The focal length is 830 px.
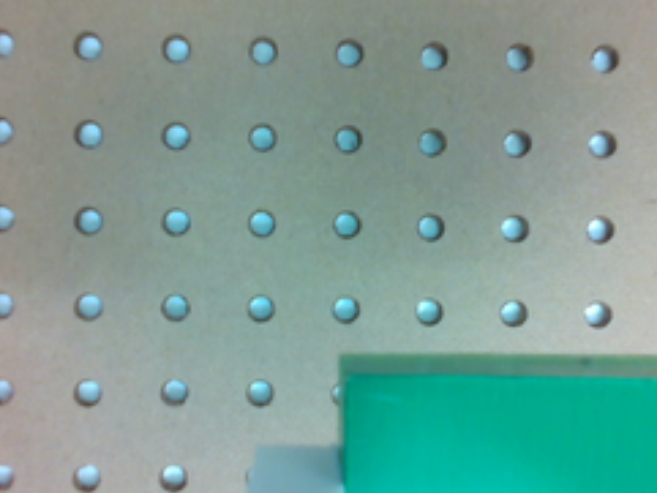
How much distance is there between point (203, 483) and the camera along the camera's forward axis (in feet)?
0.82

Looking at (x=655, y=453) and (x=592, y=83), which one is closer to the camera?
(x=655, y=453)

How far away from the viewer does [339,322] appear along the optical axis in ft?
0.82

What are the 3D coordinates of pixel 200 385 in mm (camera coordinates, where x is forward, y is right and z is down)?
(249, -38, 41)

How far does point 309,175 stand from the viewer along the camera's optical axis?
9.79 inches

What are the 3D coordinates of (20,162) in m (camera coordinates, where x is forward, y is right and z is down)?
(0.245, -0.090, -0.025)

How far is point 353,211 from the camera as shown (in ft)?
0.82

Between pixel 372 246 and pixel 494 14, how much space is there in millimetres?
78

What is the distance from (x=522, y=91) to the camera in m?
0.25

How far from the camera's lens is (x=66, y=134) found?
24.6 cm

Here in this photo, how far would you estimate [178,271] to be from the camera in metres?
0.25

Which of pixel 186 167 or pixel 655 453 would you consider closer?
pixel 655 453

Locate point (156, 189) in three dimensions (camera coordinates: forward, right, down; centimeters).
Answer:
(24.7, -5.1, -1.7)

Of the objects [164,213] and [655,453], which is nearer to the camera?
[655,453]

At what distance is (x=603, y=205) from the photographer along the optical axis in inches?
9.94

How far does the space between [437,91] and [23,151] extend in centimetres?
12.3

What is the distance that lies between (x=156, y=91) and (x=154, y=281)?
0.06 metres

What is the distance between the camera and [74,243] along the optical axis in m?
0.25

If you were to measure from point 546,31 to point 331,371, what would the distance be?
0.12 meters

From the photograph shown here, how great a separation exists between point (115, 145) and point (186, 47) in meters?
0.04

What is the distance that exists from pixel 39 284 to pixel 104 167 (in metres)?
0.04
